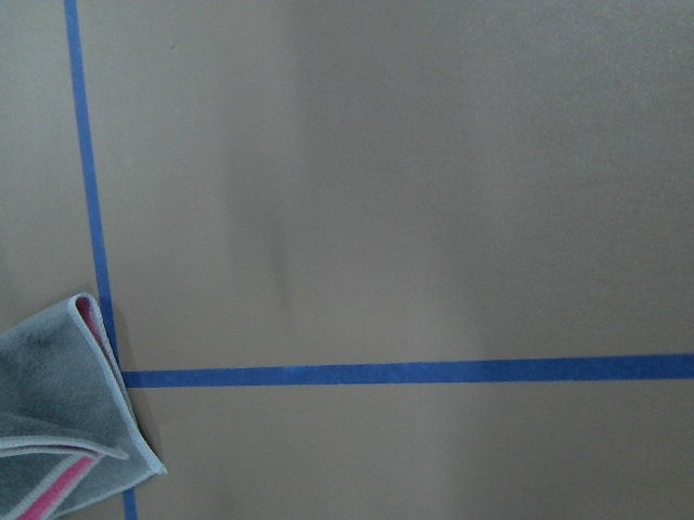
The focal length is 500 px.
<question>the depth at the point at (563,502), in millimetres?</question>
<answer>217 millimetres</answer>
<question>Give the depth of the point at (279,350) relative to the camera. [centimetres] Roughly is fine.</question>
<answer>27 centimetres</answer>
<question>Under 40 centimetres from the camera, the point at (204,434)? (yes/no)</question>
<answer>yes</answer>
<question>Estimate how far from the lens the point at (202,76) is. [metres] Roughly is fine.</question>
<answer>0.28 metres</answer>
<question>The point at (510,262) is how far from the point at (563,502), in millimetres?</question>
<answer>106 millimetres</answer>
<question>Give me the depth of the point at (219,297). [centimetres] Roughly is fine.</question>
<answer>28 centimetres</answer>
